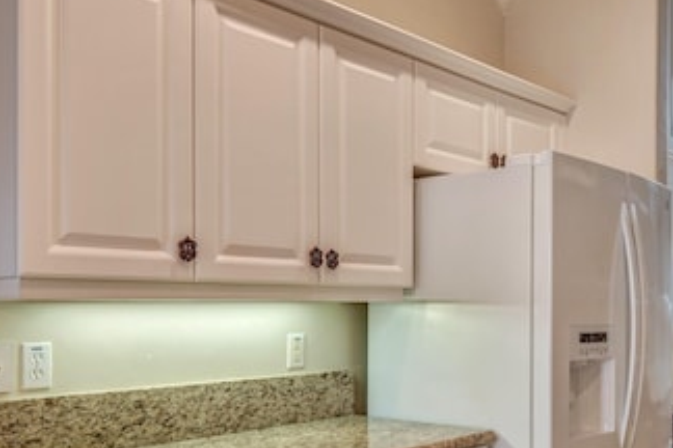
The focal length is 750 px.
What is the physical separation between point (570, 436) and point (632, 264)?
651mm

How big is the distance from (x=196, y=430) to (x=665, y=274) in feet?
5.78

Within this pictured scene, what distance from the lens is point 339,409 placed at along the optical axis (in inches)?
104

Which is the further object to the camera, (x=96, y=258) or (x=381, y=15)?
(x=381, y=15)

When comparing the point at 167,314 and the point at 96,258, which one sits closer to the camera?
the point at 96,258

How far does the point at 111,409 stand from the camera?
6.88 ft

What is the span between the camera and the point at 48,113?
5.76 feet

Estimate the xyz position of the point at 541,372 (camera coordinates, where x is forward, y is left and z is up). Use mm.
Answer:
(2175, -615, -445)

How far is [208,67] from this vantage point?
2.02 metres

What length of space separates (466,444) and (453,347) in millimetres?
347

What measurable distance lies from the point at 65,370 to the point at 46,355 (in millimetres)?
66

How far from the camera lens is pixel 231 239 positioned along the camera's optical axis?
2009 millimetres

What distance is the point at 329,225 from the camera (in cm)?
225

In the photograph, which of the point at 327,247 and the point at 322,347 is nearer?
the point at 327,247

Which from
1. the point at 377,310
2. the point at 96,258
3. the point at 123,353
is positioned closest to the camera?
the point at 96,258

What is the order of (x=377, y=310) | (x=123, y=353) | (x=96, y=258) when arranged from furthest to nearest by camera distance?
1. (x=377, y=310)
2. (x=123, y=353)
3. (x=96, y=258)

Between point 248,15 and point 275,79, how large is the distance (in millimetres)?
174

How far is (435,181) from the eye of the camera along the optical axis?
2.51m

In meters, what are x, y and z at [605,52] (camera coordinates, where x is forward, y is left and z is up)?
(3.16, -1.14, 0.72)

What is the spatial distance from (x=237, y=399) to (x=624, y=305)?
4.28 feet

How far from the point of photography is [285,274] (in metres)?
2.12

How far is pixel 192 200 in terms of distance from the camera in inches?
76.6

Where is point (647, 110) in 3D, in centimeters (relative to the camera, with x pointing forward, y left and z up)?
(301, -127, 47)
